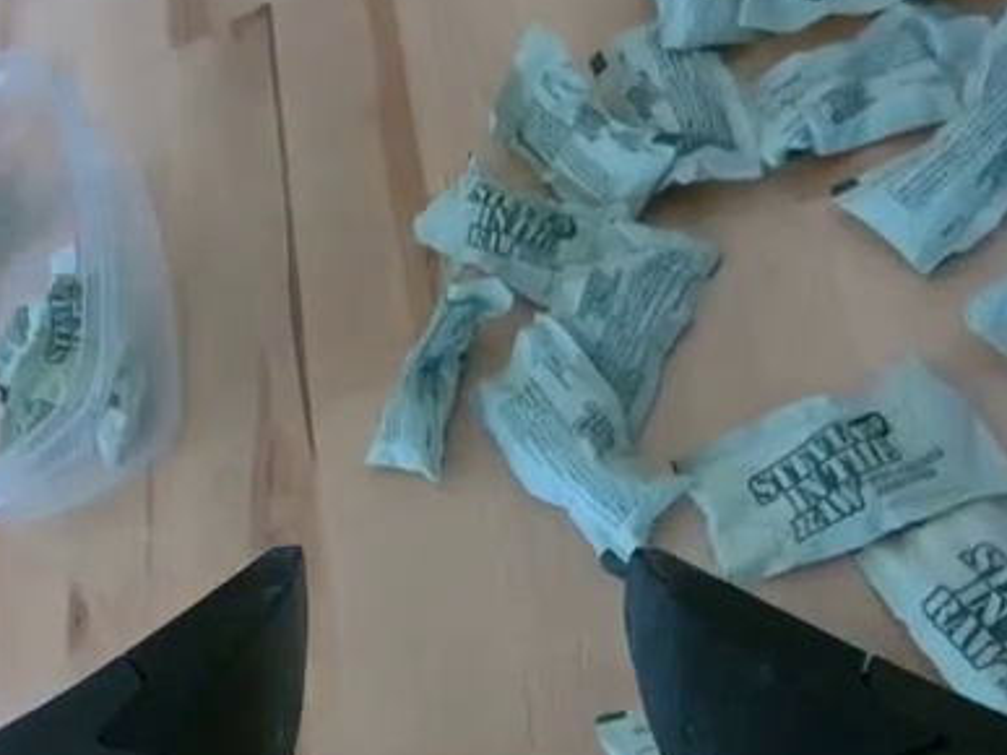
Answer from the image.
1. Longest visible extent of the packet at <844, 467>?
5.4 cm.
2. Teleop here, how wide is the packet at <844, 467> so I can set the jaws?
3.1 cm.
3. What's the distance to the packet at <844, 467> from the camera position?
16.7 cm.
